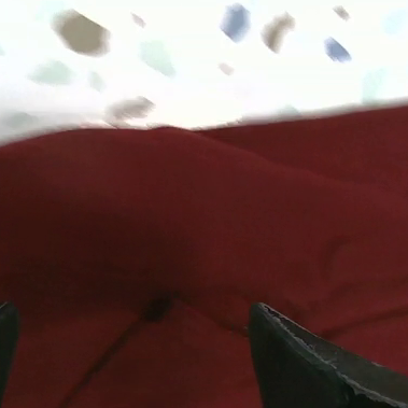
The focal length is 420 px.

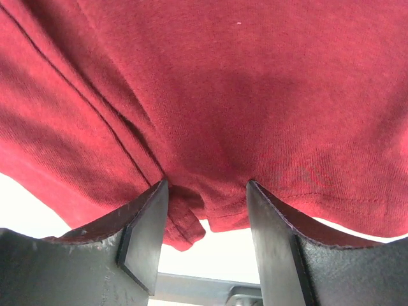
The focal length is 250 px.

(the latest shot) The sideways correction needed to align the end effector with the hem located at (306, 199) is 6.0 cm right.
